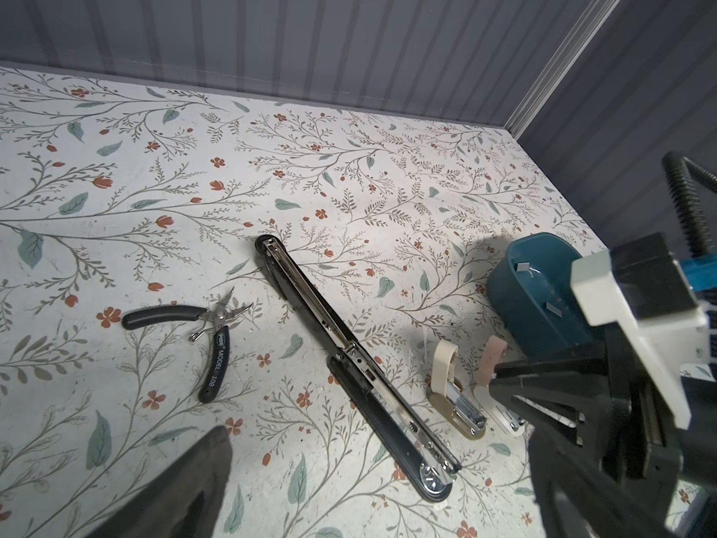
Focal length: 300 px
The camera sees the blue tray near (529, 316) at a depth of 35 centimetres.
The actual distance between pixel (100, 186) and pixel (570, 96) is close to 92 centimetres.
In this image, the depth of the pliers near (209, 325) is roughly 29 centimetres.
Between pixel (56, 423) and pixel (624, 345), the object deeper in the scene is pixel (56, 423).
